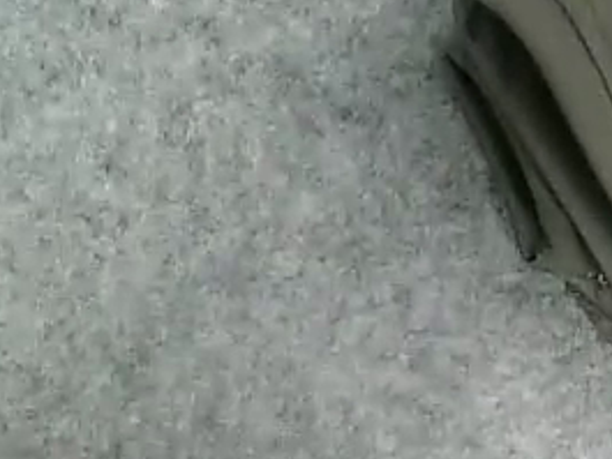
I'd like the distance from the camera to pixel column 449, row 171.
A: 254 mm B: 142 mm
A: 254 mm
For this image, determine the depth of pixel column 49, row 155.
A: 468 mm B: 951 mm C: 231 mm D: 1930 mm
C: 231 mm
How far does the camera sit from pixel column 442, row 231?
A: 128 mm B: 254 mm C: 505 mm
B: 254 mm
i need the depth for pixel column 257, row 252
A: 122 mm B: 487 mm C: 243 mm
C: 243 mm
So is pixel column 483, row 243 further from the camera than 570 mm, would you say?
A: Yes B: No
B: No
